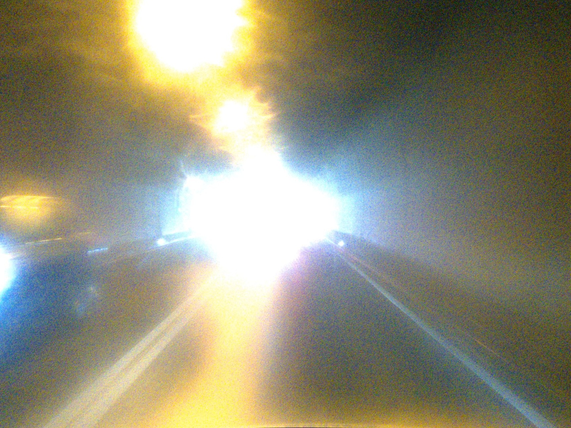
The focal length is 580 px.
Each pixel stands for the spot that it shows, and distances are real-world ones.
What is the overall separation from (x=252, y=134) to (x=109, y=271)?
19.4 metres

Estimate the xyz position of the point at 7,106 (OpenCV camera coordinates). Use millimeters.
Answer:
(-6437, -2390, 13526)

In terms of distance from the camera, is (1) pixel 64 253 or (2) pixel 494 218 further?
(2) pixel 494 218

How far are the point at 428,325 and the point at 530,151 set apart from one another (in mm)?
3020

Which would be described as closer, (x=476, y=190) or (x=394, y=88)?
(x=476, y=190)

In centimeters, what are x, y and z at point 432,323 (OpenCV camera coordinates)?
(205, 146, 799)

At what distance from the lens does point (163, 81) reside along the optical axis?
53.8 ft

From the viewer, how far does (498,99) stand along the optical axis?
978 cm

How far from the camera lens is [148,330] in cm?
711

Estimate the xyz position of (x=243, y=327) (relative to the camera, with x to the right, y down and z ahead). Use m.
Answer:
(-0.55, 1.43, 7.58)

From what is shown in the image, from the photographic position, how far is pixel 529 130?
8704 millimetres

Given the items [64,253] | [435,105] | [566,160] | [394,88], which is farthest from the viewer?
[394,88]

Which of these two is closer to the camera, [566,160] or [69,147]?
[566,160]

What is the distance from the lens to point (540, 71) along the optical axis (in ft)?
26.3

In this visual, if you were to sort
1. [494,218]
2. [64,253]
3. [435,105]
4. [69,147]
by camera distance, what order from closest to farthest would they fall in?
[64,253] < [494,218] < [435,105] < [69,147]

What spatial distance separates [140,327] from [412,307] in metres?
4.49

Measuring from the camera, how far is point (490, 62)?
381 inches

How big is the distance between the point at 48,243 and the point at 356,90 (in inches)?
495

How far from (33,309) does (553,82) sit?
6929 millimetres

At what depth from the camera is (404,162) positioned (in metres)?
17.7

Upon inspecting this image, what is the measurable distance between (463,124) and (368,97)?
7019mm

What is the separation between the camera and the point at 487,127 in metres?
10.3

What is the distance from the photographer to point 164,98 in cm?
1888
